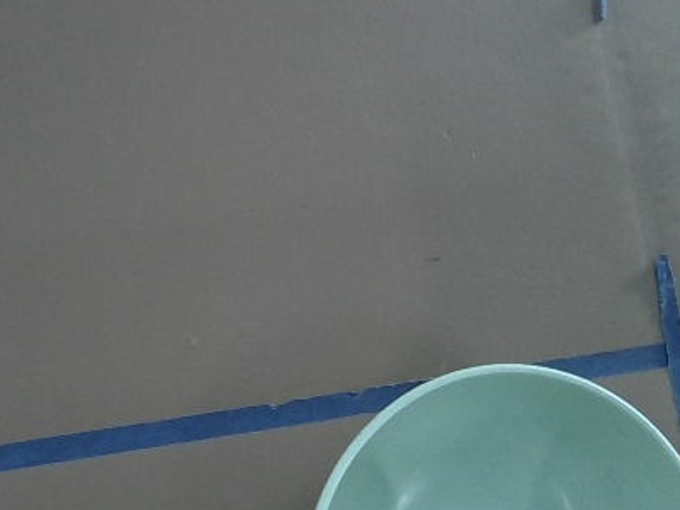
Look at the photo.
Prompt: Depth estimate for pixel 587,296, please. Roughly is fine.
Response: It's about 13in away.

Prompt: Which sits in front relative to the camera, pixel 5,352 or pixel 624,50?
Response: I'd say pixel 5,352.

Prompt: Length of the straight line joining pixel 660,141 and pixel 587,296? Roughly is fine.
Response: They're about 3in apart.

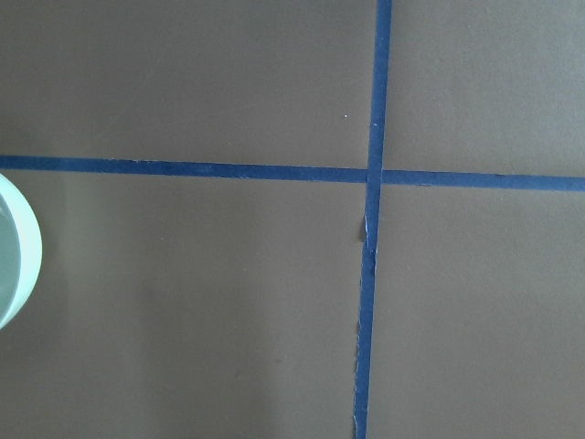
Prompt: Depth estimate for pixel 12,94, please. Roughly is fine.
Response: It's about 12in away.

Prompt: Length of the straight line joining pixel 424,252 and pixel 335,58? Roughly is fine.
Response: They're about 6in apart.

